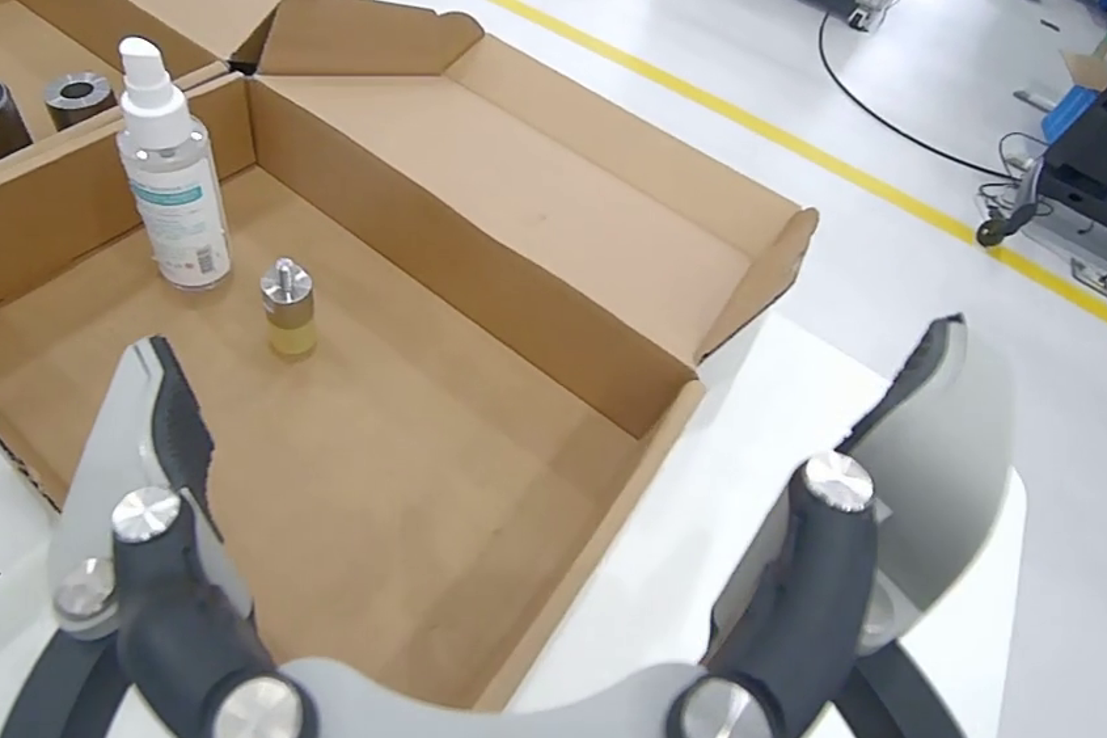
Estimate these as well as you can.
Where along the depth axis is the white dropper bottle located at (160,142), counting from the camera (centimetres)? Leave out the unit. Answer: 28.5
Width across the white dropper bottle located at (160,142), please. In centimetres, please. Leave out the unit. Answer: 4.0
